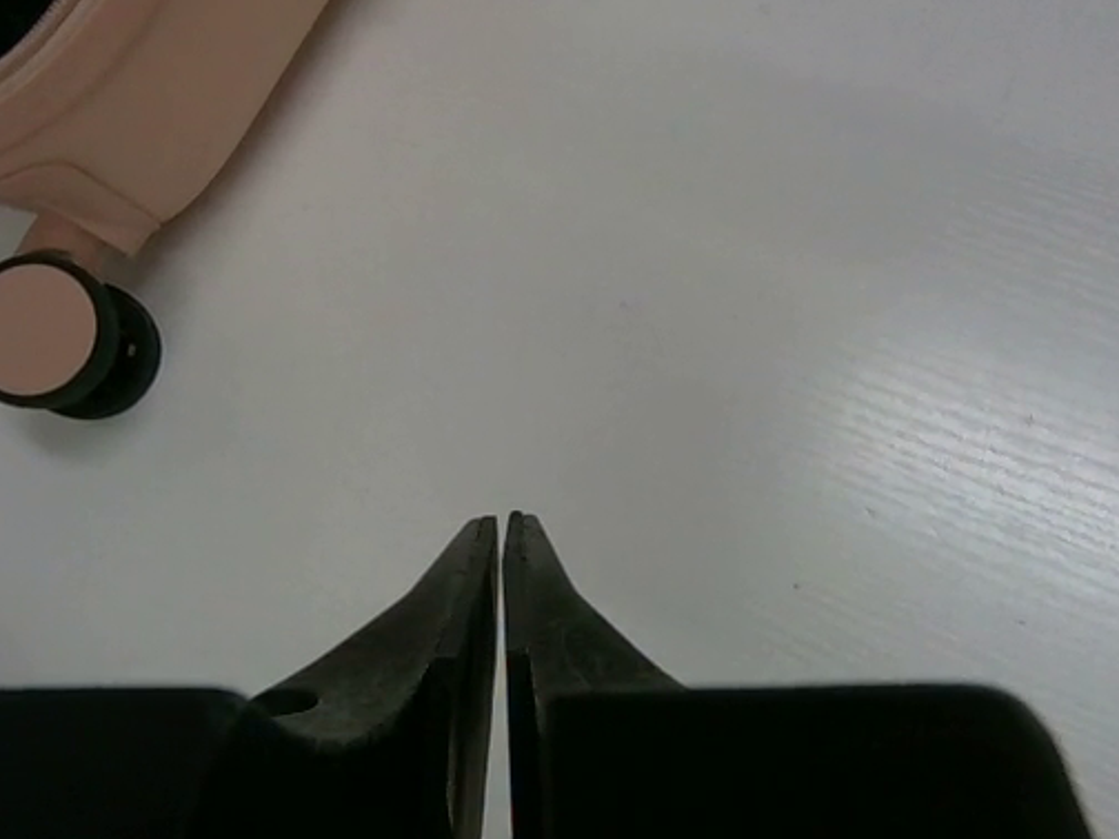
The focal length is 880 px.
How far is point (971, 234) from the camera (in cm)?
27.6
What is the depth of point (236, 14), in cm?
29.1
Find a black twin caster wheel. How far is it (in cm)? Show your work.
Position in the image: (52, 338)
Opposite edges: (23, 408), (90, 275)
Apparent span = √((90 - 23)² + (408 - 275)²) = 149 px
Actual span ≈ 5.1 cm
Distance from the camera = focal length · actual span / apparent span = 880 · 5.1 / 149 = 30.1 cm
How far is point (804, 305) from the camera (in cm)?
28.5
